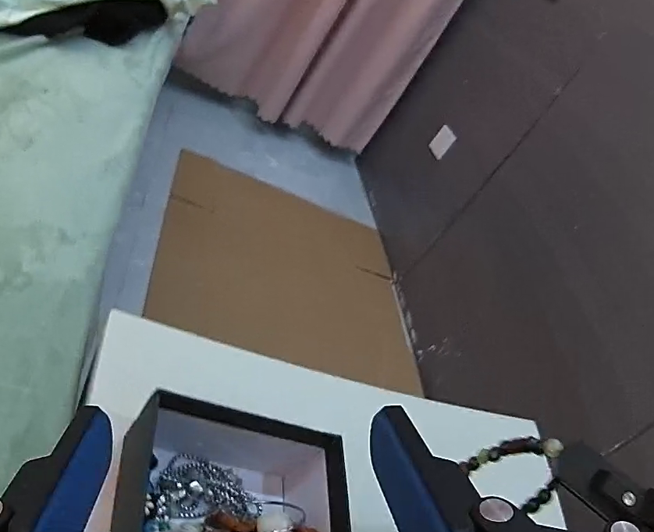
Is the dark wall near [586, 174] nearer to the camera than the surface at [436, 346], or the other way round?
The dark wall near [586, 174]
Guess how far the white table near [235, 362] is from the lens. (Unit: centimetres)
31.4 cm
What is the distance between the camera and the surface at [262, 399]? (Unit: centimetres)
30.6 cm
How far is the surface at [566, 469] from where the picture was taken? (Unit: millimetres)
173 mm
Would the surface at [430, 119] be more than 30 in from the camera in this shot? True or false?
True
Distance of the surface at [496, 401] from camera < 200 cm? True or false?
True
